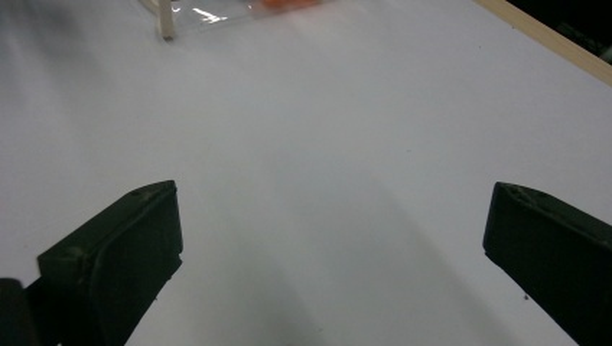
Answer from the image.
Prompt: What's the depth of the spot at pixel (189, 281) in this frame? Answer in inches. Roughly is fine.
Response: I'd estimate 6 in.

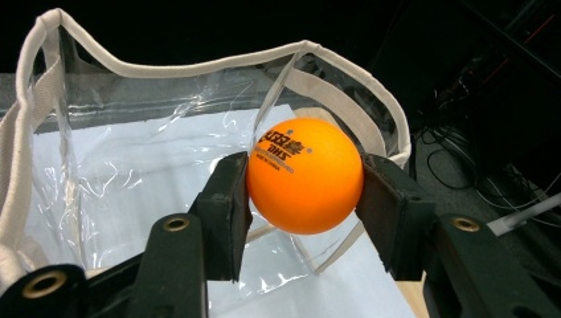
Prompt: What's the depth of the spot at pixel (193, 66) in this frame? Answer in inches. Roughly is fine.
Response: I'd estimate 8 in.

